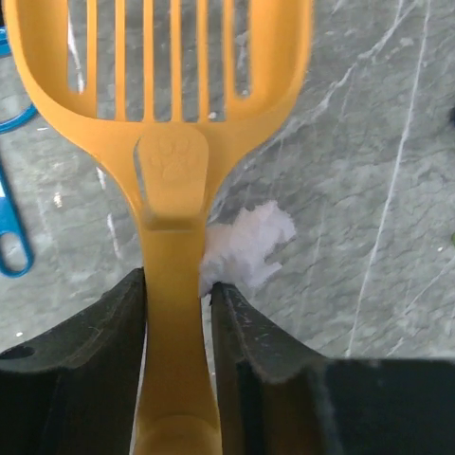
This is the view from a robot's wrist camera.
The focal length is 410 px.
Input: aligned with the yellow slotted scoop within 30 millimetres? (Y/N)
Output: N.
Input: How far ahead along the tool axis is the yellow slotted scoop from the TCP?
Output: Roughly 10 millimetres.
